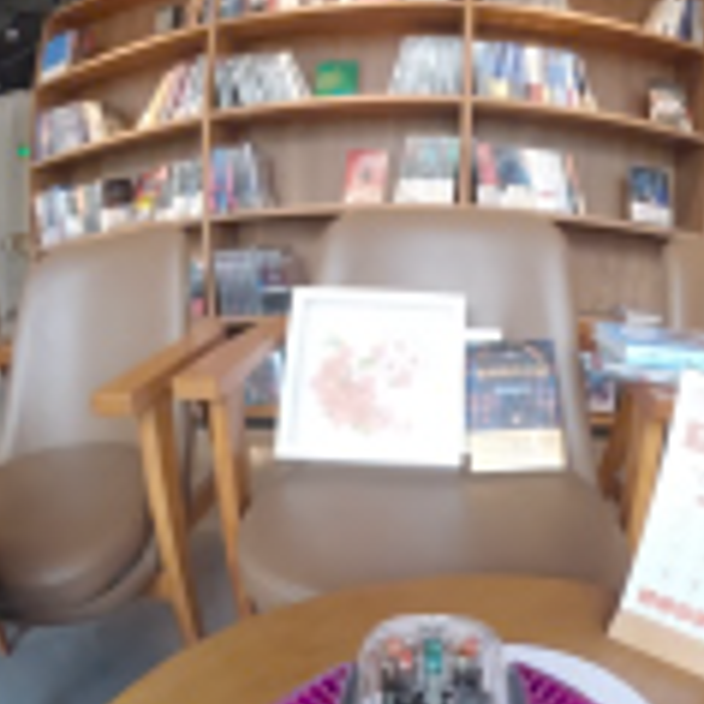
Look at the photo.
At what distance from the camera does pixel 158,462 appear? 0.698 m
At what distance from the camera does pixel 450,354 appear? 0.853 m
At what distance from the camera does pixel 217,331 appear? 0.905 m
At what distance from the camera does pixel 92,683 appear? 0.869 m
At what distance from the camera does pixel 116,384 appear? 0.641 m
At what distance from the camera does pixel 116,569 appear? 0.648 m
